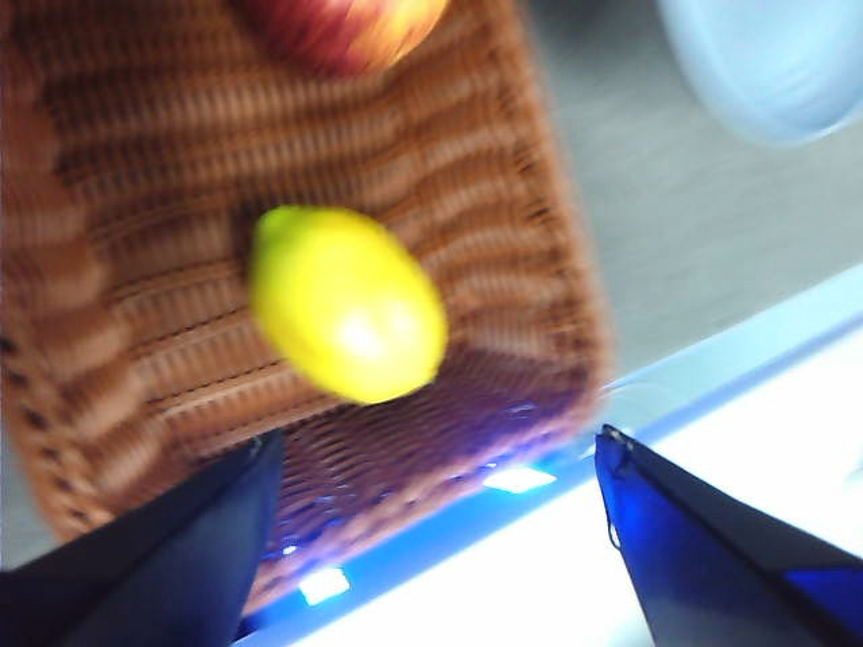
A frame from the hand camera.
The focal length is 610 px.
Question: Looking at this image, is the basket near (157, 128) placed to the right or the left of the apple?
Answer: Left

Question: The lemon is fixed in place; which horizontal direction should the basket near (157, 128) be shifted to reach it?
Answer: Right

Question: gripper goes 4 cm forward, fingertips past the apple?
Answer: No

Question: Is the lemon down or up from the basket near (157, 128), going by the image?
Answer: Down

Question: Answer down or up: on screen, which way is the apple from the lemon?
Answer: Up

